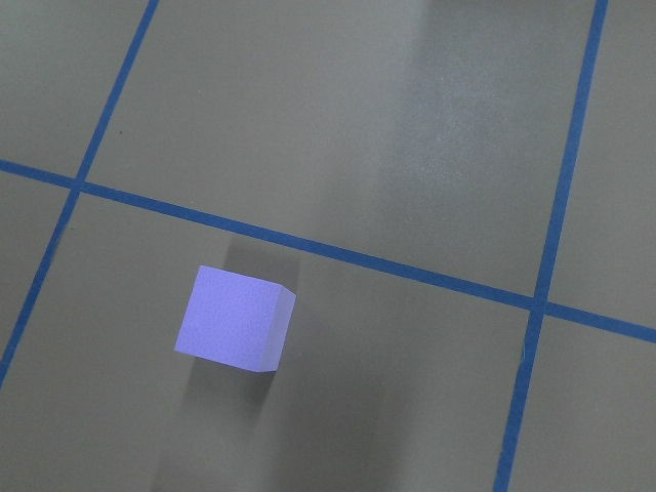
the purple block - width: 0.074 m.
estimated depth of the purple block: 0.322 m.
